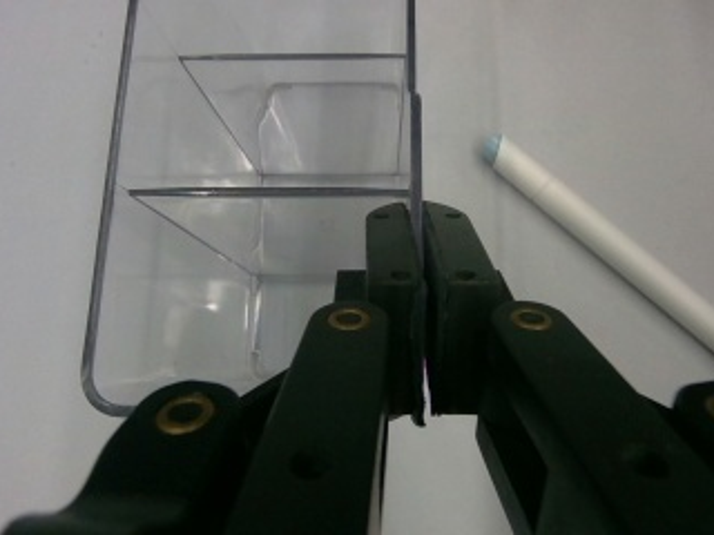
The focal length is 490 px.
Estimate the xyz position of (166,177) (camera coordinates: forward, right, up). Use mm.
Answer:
(207, -80, 38)

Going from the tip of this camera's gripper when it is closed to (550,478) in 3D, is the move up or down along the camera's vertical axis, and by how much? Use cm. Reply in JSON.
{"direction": "down", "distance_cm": 2.5}

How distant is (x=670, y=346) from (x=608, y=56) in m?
0.125

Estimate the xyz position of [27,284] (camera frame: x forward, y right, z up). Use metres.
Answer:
(0.204, -0.135, -0.007)

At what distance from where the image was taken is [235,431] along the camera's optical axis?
0.062m

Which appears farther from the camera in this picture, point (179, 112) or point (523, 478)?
point (179, 112)

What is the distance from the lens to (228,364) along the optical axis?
0.194 metres

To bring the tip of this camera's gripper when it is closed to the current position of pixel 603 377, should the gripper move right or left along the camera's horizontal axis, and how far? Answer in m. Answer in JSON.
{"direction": "right", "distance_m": 0.018}

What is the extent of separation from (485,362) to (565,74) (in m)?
0.171

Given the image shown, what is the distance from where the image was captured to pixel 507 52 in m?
0.206

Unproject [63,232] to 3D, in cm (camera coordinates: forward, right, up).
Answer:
(20.6, -12.2, 1.4)

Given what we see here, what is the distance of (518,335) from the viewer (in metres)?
0.073

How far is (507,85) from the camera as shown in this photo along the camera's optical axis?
0.204 m

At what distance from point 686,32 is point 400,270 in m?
0.204

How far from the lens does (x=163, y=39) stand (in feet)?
0.714

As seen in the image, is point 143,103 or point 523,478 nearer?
point 523,478

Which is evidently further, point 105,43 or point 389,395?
point 105,43

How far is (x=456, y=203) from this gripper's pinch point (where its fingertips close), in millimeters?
94

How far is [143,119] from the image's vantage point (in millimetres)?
212

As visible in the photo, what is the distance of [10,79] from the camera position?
0.219 meters

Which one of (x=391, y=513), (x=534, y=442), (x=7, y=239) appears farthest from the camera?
(x=7, y=239)

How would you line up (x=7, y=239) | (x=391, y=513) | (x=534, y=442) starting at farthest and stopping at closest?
(x=7, y=239) > (x=391, y=513) > (x=534, y=442)

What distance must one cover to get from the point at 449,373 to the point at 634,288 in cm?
14.0

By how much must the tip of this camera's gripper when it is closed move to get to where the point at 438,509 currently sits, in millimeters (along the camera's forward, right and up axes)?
(69, 16, -89)

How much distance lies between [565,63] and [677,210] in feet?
0.255

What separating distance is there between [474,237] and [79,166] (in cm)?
18.4

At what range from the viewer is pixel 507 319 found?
7.7 centimetres
